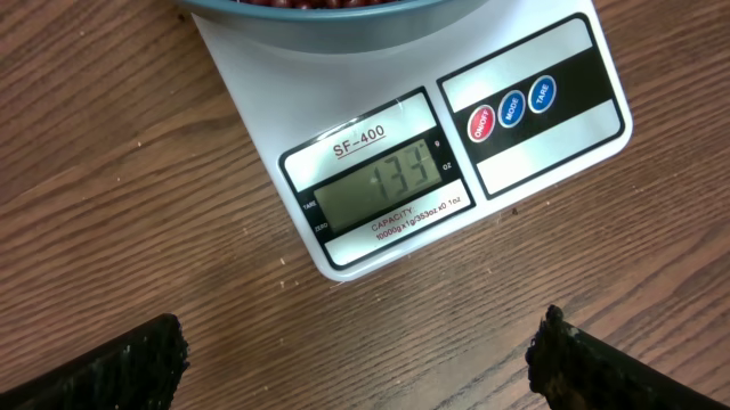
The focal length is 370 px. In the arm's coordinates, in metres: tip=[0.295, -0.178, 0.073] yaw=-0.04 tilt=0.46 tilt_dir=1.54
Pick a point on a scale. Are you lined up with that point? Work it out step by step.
Scale: pixel (416, 132)
Where the gripper would land: (365, 278)
Offset right in the picture ≈ 0.021 m
Offset up in the picture ≈ 0.065 m
Picture right, in the arm's axes = (cos(yaw), sin(yaw)) = (cos(-0.04), sin(-0.04)) = (0.999, -0.040)
Picture up, in the arm's axes = (-sin(yaw), cos(yaw)) = (0.040, 0.999)
Move = offset right · picture right + offset up · picture up = 0.021 · (0.999, -0.040) + 0.065 · (0.040, 0.999) = (0.024, 0.064) m
New position = tip + move = (0.295, -0.178) + (0.024, 0.064) = (0.319, -0.114) m
Distance to move = √(0.024² + 0.064²) = 0.068 m
Lined up (within 0.02 m)? 0.068 ≥ 0.02, so no
